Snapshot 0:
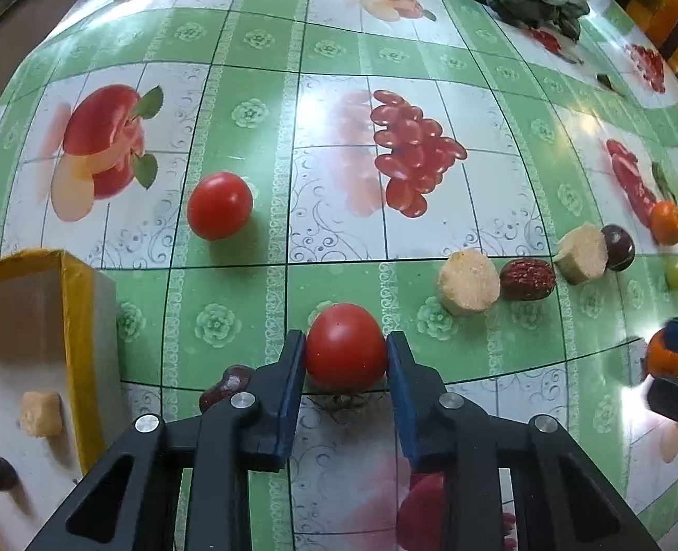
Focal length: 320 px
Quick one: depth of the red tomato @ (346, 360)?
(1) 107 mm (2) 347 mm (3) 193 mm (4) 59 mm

1

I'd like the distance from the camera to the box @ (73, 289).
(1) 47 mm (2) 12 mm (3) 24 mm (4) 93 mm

4

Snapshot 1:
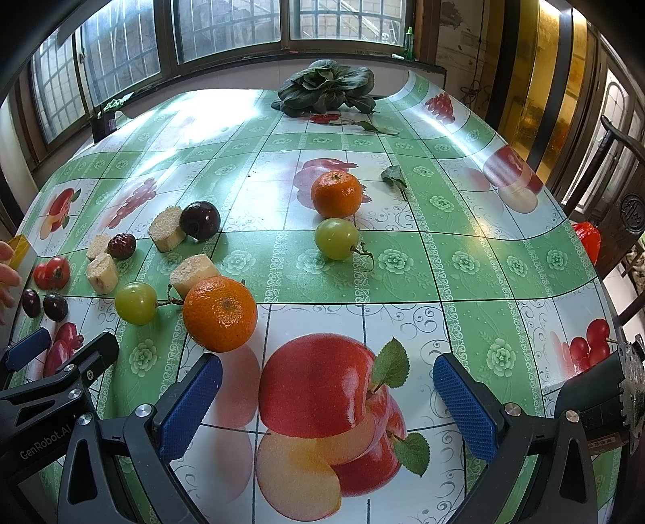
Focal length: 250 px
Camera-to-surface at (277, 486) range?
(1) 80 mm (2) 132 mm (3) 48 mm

1

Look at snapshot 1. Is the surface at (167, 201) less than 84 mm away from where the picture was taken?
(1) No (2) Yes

1

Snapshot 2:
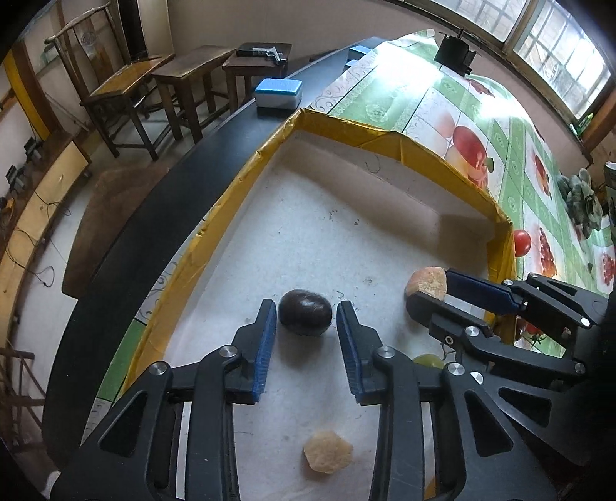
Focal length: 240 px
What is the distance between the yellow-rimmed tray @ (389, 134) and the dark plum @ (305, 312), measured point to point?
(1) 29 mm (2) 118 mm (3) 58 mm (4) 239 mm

2

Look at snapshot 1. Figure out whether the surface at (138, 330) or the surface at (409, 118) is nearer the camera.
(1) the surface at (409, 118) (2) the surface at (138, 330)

2

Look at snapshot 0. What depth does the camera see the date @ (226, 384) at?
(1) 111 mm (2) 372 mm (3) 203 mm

1

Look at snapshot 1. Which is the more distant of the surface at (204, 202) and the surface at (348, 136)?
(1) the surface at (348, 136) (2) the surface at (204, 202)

1

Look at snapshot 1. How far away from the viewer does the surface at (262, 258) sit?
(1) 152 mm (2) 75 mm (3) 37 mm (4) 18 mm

1

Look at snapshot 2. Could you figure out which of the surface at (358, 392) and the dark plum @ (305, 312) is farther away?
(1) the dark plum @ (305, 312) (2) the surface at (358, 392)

1

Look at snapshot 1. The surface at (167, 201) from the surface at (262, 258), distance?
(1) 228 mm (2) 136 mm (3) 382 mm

2

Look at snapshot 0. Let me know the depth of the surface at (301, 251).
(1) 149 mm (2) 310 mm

1

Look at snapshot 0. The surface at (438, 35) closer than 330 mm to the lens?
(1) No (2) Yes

2

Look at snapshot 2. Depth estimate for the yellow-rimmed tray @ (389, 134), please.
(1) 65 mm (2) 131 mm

2

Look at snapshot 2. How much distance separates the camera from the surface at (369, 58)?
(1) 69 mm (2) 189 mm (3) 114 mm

2

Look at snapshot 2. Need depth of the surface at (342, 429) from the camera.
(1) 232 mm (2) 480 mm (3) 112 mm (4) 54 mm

3

